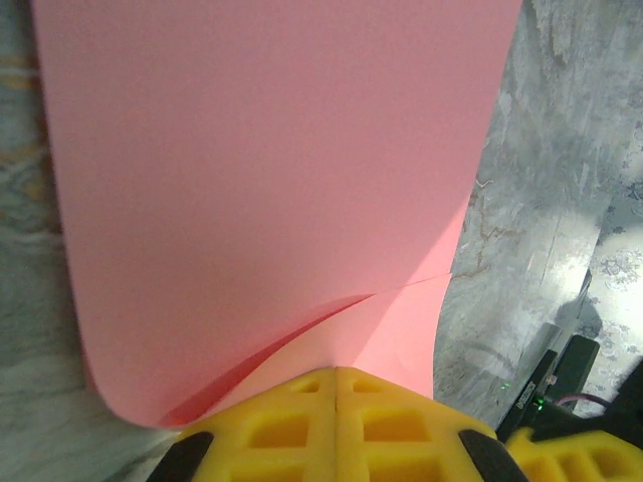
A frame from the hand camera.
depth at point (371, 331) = 104mm
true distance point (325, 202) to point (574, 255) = 372mm
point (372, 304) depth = 100mm
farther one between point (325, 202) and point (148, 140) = point (325, 202)
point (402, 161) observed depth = 93mm
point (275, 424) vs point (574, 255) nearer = point (275, 424)
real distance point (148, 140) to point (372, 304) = 68mm
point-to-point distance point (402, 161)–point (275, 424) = 63mm
